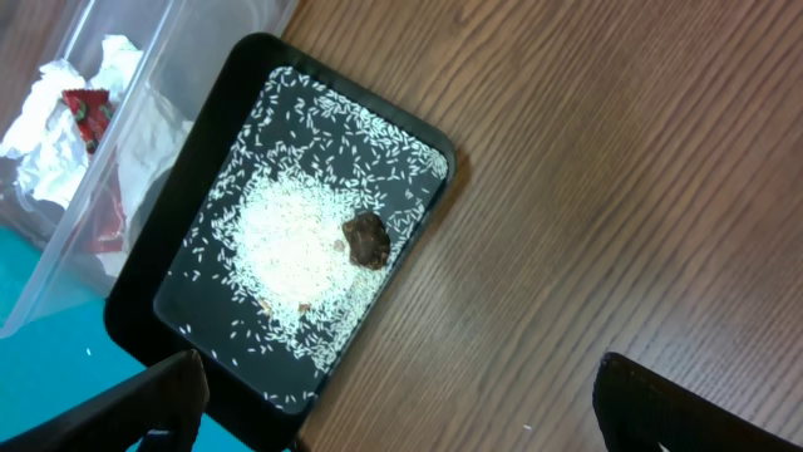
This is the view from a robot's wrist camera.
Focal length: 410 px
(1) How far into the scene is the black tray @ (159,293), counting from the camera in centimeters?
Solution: 35.8
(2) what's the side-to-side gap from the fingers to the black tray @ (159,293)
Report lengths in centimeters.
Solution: 21.2 left
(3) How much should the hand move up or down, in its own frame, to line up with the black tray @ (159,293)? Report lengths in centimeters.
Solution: 13.3 down
